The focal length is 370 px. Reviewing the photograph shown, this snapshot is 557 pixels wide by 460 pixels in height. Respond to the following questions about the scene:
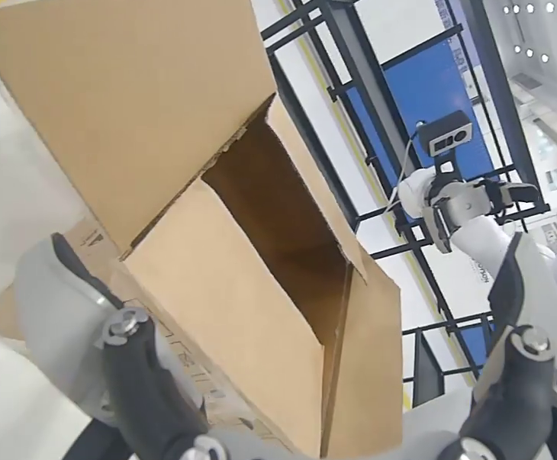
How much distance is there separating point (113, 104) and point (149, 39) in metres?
0.059

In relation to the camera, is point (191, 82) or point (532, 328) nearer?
point (532, 328)

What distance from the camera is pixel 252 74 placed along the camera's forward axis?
355mm

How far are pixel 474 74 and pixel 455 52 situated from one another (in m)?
0.226

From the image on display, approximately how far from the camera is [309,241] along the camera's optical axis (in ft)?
1.761

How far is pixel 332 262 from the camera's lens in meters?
0.490

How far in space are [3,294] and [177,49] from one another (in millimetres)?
220

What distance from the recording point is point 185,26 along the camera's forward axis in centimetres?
26.7

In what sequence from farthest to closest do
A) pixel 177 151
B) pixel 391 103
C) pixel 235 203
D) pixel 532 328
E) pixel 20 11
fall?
pixel 391 103
pixel 235 203
pixel 177 151
pixel 20 11
pixel 532 328

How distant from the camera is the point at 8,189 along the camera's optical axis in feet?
1.074

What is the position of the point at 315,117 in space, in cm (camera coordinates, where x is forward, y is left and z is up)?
(272.6, -27.6, 85.0)

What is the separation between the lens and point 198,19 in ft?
0.925

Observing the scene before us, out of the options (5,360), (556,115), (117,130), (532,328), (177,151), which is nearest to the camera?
(532,328)

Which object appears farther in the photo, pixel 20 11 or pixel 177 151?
pixel 177 151

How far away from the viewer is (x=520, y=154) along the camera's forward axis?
3.010 ft

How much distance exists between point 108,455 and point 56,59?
6.68 inches

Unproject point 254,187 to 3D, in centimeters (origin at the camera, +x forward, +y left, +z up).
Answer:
(51.4, 3.2, 5.9)

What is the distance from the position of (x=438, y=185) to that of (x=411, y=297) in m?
2.849

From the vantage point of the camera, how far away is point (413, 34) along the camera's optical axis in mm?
2585

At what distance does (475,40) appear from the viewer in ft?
2.892

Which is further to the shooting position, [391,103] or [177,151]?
[391,103]

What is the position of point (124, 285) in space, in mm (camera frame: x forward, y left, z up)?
(209, 82, -30)

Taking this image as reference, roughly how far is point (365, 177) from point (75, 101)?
3234mm
